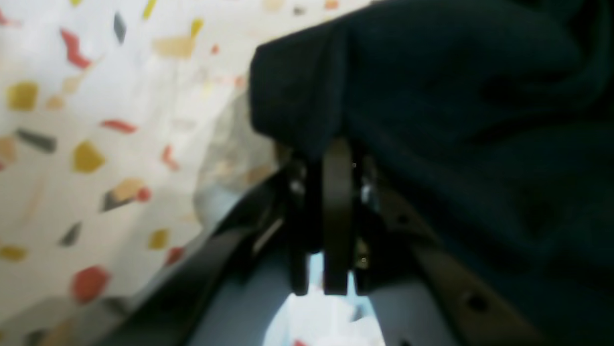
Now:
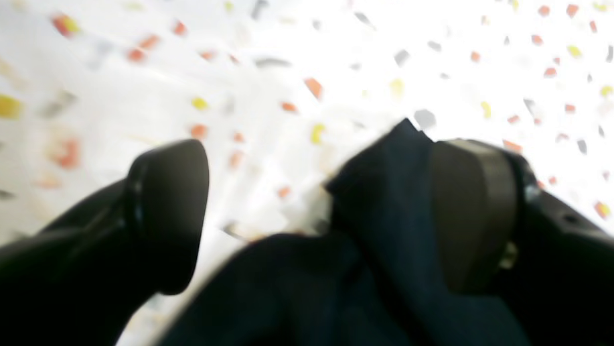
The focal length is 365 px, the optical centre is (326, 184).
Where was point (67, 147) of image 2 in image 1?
out of view
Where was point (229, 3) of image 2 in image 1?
out of view
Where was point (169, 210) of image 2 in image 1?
on the gripper
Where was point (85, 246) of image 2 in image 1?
on the gripper
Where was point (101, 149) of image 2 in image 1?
out of view
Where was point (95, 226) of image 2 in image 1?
on the gripper
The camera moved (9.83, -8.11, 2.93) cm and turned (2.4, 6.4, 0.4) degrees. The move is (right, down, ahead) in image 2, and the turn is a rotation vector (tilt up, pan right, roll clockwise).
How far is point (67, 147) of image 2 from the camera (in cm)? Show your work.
Match in image 1: out of view, so can't triangulate
Estimated depth: about 15.8 cm
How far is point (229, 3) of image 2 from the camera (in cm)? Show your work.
Match in image 1: out of view, so can't triangulate
Estimated depth: about 19.1 cm
